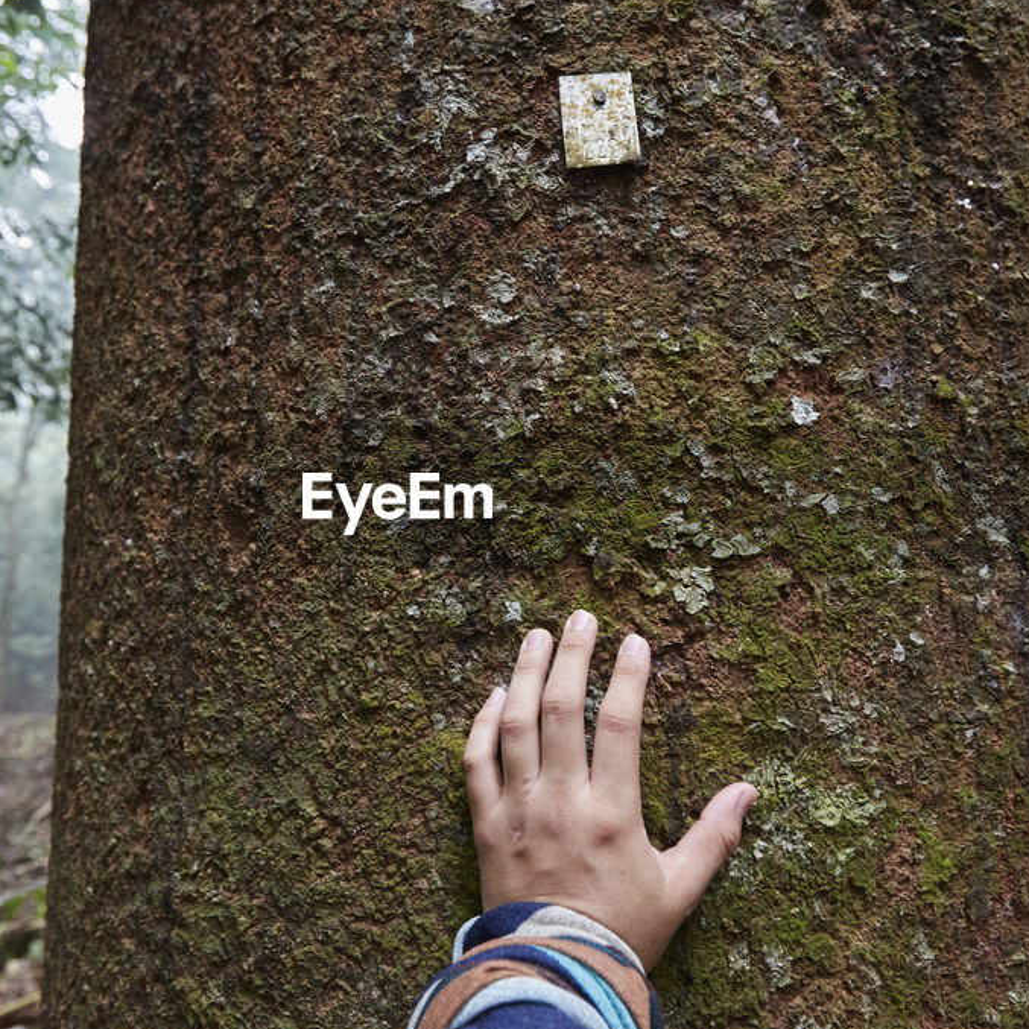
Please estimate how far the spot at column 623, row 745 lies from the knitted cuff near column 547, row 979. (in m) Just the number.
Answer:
0.115
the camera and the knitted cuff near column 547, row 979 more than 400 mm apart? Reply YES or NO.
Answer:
YES.
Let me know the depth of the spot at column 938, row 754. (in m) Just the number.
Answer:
0.525
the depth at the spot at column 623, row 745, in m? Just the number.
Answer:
0.522
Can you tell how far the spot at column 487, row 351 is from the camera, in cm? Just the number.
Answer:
54.6
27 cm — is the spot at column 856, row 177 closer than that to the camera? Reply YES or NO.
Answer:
NO.
